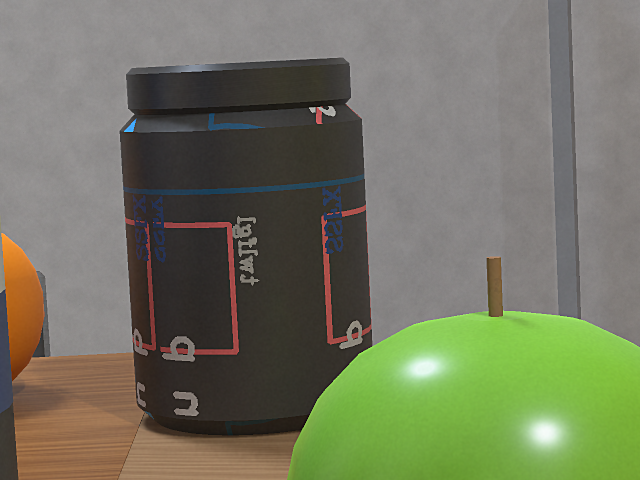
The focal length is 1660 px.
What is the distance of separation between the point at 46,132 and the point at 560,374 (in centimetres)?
363.4

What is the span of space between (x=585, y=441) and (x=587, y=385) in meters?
0.011

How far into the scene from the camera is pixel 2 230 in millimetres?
3824

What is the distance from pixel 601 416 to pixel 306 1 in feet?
12.258

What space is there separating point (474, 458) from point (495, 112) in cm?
387.3

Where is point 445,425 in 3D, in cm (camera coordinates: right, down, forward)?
(2.0, 2.9, 26.1)

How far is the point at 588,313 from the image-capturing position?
420.4cm

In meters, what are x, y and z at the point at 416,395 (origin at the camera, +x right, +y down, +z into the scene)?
(0.015, 0.025, 0.267)

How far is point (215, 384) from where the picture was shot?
514mm

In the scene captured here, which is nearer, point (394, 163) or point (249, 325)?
point (249, 325)

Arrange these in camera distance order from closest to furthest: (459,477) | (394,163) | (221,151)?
1. (459,477)
2. (221,151)
3. (394,163)

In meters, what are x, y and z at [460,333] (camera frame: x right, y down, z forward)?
(0.024, 0.016, 0.279)

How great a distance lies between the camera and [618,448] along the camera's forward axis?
260 mm

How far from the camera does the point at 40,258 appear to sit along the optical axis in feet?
12.637

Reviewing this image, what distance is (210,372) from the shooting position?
0.514 m

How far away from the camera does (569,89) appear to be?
9.740ft

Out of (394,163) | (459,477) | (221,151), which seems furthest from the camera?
(394,163)

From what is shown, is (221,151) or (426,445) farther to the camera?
(221,151)

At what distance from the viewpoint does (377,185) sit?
4036mm

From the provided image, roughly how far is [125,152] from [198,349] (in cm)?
6.8

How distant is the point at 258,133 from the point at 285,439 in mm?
95

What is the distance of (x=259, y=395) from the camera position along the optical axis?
20.20 inches

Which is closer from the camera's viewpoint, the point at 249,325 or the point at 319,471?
the point at 319,471
